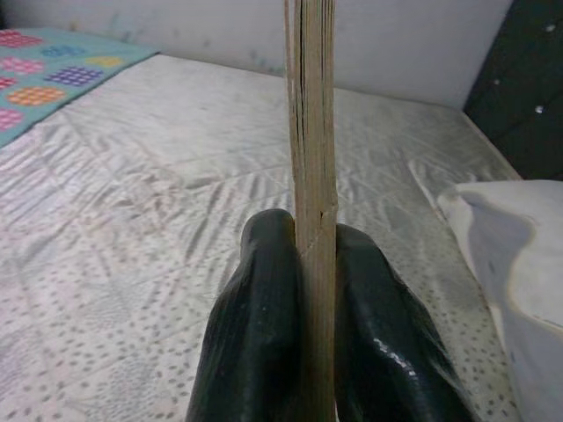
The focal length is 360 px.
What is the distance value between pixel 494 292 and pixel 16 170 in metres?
0.87

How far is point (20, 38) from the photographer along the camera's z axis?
1239mm

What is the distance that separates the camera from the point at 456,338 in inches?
20.88

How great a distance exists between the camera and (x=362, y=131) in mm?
1080

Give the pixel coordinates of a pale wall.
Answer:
(396,45)

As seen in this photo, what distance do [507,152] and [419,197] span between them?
1.455ft

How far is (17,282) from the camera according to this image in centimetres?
48.6

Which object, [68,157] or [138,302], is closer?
[138,302]

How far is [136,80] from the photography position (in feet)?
3.71

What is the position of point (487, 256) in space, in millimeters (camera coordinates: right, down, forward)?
(339, 77, 595)

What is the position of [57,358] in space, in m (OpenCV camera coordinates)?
(-0.264, 0.172, 0.414)

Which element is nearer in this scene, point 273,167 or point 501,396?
point 501,396

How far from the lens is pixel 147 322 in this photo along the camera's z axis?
1.528ft

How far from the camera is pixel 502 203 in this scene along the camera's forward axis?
630 millimetres

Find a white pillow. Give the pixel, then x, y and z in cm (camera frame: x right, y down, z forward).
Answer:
(514, 255), at (34.8, 6.8, 54.1)

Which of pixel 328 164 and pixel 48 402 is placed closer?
pixel 328 164

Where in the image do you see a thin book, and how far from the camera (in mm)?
(310,131), 79 mm

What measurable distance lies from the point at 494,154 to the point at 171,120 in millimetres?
959

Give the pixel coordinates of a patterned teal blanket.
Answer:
(62, 75)

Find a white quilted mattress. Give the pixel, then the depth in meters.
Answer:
(157, 192), 0.689 meters

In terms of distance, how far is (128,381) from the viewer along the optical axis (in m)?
0.40
